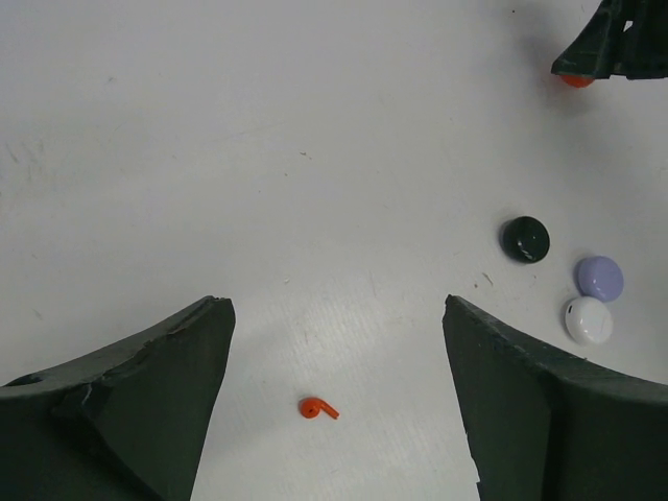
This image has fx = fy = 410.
**Question:** Based on this photo, what's the distance between the black case at (525, 239) and the surface at (95, 261)?
**Answer:** about 15.1 in

**Question:** Please give distance of the surface at (534, 205) from the red earbud at (318, 408).
**Answer:** about 12.3 in

**Question:** How far away does the black case at (525, 239) sit from the point where this was shot?
**Answer:** about 15.9 in

**Question:** depth from camera for the surface at (95, 261)
**Answer:** about 12.3 in

**Question:** Would you say the red earbud at (318, 408) or the surface at (516, 457) is farther from the camera?
**Answer:** the red earbud at (318, 408)

**Question:** Compute the norm of the vector from the surface at (516, 457) to the surface at (352, 93).
**Answer:** about 15.0 in

**Question:** How far does the surface at (305, 72) lie from the point of view of this shot?
**Answer:** about 15.7 in

